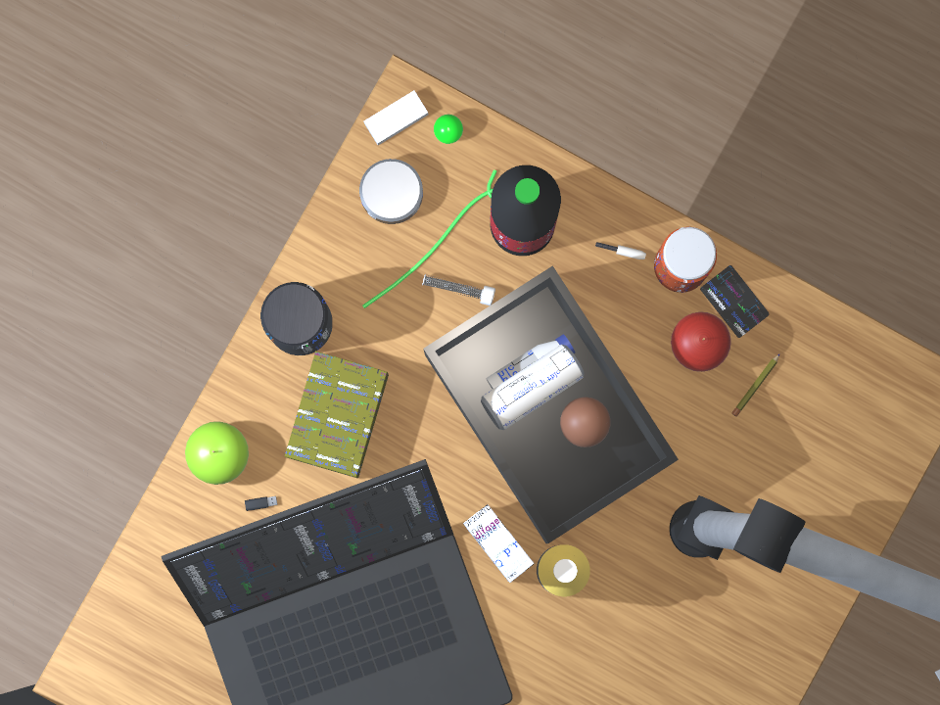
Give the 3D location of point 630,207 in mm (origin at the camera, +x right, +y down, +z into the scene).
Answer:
(216, -196, 3419)

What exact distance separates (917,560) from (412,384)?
1149 millimetres

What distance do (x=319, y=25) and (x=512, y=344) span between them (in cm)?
103.3

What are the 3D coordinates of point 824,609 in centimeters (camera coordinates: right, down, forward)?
(47.3, 34.3, 337.5)

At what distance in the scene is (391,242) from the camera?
11.205ft

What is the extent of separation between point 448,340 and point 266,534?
0.346 metres

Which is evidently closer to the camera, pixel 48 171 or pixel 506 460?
pixel 506 460

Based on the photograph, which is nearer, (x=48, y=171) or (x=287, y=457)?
(x=287, y=457)

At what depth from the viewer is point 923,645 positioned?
163.16 inches

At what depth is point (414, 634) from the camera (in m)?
3.360

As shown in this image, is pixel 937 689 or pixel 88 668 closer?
pixel 88 668

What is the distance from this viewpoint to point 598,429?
10.931ft

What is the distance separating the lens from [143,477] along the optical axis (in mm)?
4168

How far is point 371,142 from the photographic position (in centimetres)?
342.6

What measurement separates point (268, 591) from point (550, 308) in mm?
533

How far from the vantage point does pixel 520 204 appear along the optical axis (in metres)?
3.130

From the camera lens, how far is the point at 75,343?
418.7cm
